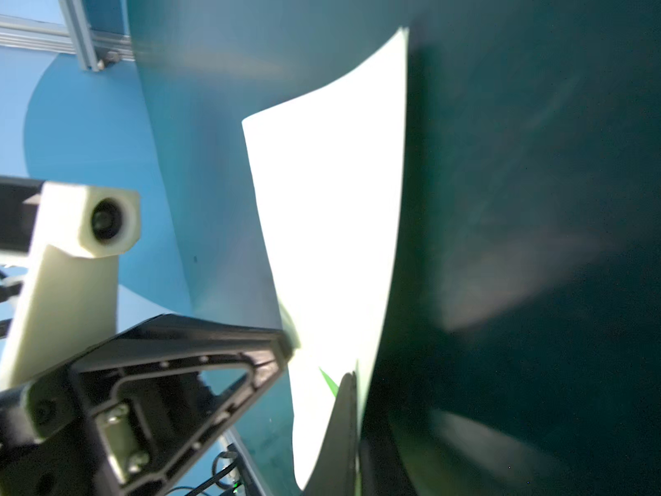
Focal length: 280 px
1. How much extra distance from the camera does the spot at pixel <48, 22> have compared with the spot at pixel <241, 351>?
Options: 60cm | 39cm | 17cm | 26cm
39cm
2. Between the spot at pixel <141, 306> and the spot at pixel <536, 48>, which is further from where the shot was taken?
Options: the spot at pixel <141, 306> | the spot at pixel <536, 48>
the spot at pixel <141, 306>
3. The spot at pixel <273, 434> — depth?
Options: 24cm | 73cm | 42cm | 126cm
24cm
